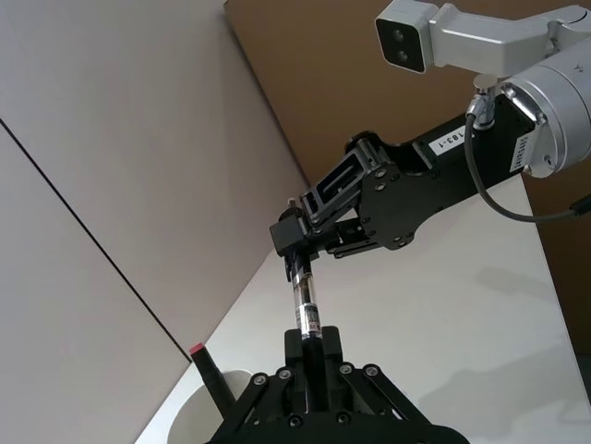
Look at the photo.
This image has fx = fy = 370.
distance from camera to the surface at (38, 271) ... 42 centimetres
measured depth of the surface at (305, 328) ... 17 centimetres
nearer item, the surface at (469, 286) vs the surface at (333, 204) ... The surface at (333, 204)
